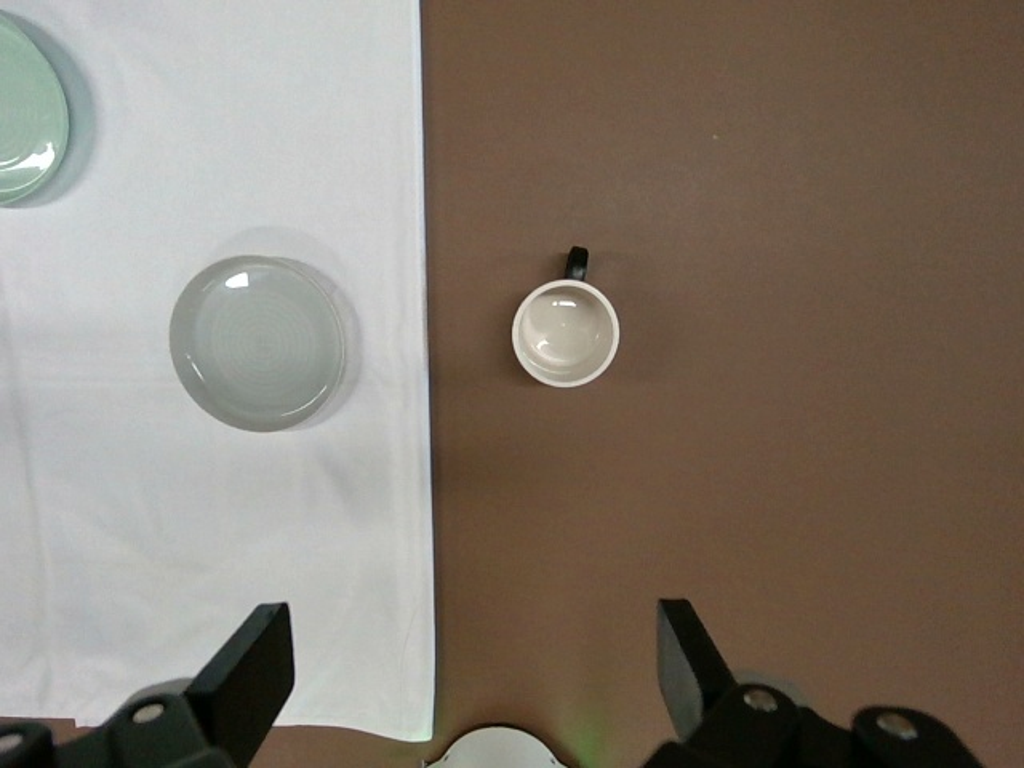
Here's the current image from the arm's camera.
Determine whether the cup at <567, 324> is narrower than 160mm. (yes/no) yes
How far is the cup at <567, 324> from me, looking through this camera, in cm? 62.7cm
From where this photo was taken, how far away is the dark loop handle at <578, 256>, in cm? 59.8cm
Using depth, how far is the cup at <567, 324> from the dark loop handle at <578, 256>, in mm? 69mm
